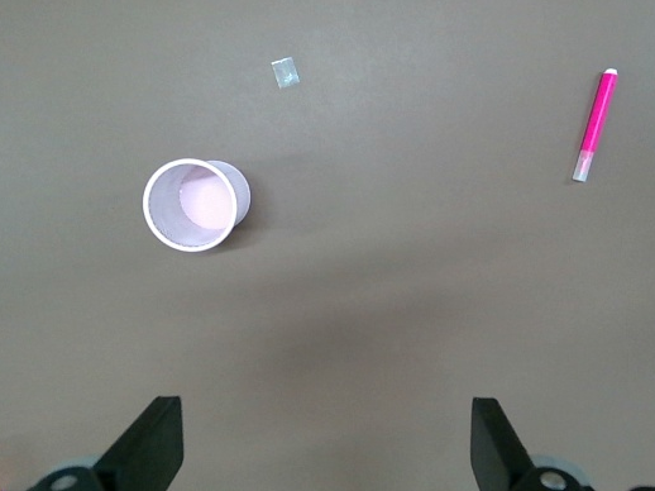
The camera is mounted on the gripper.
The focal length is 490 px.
> Determine the lateral and vertical displacement of the end effector required to align it with the cup in the gripper's own frame.
Options: left by 0.174m, up by 0.055m | right by 0.174m, down by 0.055m | right by 0.174m, up by 0.055m | left by 0.174m, down by 0.055m
left by 0.174m, up by 0.055m
> Estimate depth: the cup.
Options: 0.336m | 0.554m
0.554m
